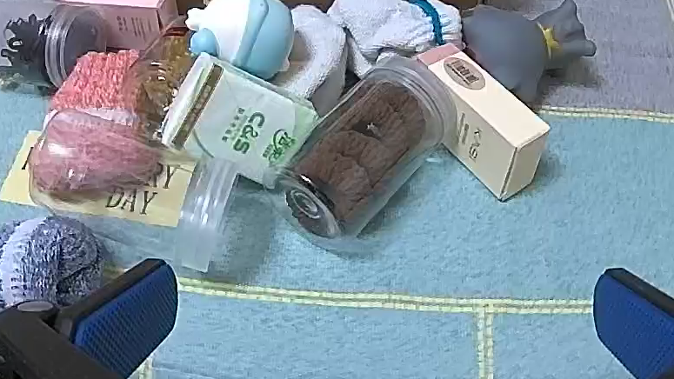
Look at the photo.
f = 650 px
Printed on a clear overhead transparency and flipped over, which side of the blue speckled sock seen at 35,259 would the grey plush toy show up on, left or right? left
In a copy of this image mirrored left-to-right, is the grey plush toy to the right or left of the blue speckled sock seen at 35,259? left
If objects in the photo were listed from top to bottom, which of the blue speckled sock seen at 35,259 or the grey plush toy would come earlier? the grey plush toy
